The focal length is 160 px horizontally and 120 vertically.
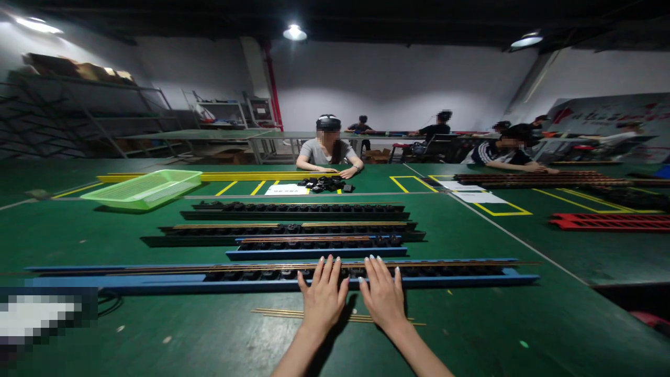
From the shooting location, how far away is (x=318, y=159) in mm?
1441

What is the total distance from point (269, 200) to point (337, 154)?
0.847m

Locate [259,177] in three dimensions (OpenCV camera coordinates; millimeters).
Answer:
(-517, -91, 1067)

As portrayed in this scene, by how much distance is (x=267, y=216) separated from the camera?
63.8cm

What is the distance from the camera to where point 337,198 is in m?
0.831

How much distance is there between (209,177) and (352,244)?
1026 millimetres

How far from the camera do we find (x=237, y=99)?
523.8cm

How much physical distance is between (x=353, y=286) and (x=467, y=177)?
1.188 m

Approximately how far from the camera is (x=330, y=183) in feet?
3.106

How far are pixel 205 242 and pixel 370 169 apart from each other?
1.100m

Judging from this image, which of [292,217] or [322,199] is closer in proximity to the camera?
[292,217]

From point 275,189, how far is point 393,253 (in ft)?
2.407

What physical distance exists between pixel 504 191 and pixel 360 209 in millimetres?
976

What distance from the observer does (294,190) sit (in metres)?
0.926

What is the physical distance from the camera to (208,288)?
1.223 feet

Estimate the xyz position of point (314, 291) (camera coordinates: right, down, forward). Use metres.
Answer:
(-0.051, 0.286, 0.339)

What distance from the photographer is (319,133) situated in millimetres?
1336

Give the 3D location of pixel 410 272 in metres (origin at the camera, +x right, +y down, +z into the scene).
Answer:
(0.174, 0.275, 0.397)

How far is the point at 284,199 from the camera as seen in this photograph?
806 mm
